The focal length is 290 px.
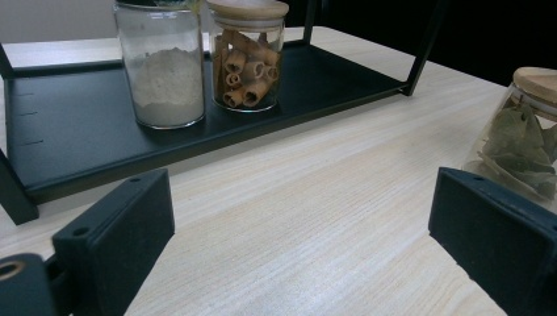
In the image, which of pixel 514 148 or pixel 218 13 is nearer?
pixel 514 148

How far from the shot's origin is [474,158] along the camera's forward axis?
195mm

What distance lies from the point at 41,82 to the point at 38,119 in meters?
0.08

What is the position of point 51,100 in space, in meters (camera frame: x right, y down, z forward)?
(-0.184, -0.047, 0.230)

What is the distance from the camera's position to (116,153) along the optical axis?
182 millimetres

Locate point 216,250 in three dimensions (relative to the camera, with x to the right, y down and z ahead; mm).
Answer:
(-30, 44, 136)

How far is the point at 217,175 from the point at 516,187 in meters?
0.18

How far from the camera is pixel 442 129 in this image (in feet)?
0.90

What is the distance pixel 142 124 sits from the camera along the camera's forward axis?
213 millimetres

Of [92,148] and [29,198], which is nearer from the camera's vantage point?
[29,198]

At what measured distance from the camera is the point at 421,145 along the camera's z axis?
0.24 m

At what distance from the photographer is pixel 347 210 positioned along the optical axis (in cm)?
16.9

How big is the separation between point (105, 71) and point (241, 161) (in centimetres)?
20.5

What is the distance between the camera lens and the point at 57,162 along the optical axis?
168mm

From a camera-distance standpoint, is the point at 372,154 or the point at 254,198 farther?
the point at 372,154

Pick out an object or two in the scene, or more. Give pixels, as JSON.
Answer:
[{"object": "metal lid", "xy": [155, 3]}, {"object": "wooden lid", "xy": [248, 9]}]

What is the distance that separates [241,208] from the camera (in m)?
0.16

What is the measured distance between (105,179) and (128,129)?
0.176 feet
